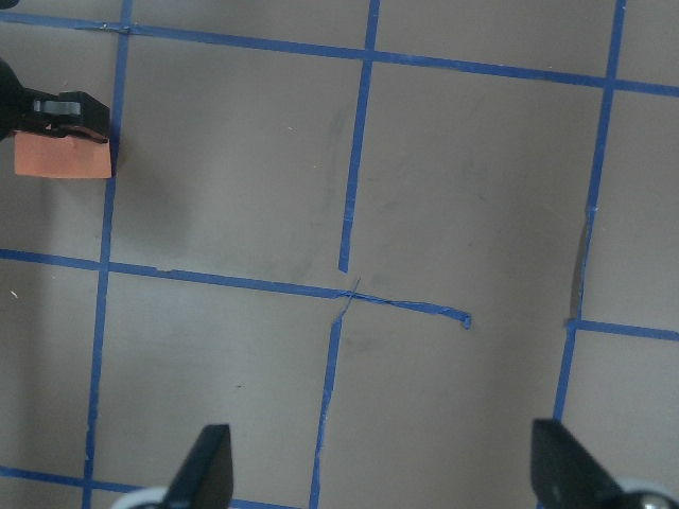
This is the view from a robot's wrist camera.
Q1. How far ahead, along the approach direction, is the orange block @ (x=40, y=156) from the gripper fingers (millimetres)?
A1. Around 308 mm forward.

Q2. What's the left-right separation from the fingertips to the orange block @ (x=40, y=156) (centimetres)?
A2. I'd say 29 cm to the left.

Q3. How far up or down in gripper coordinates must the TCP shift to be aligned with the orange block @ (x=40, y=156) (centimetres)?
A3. It's 12 cm up.

